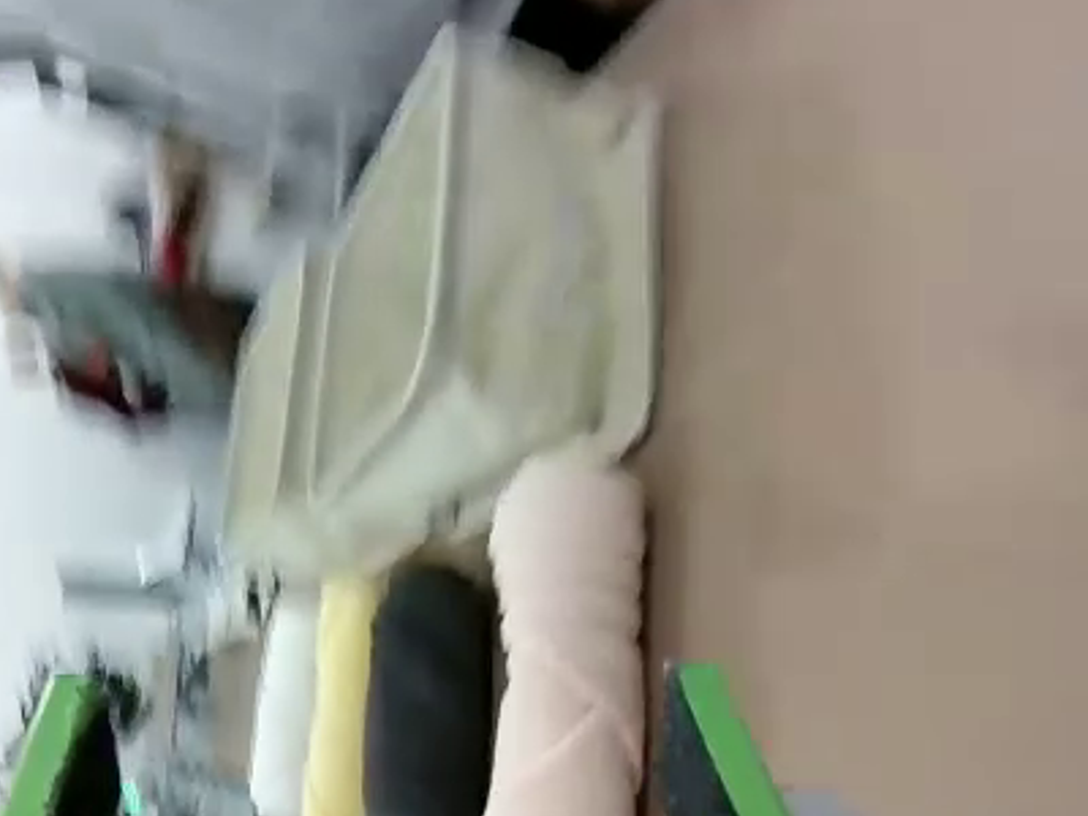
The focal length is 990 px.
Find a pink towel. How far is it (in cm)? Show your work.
Position in the image: (567, 700)
Endpoints: (505, 685), (644, 691)
Apparent size = sqrt((644 - 505)^2 + (691 - 685)^2) = 139 px
Physical size ≈ 6.7 cm
Depth = focal length * physical size / apparent size = 990 * 6.7 / 139 = 47.7 cm
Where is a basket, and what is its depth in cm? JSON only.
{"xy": [471, 333], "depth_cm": 48.1}
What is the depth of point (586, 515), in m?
0.47
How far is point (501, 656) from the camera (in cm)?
63.4
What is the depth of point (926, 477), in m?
0.33
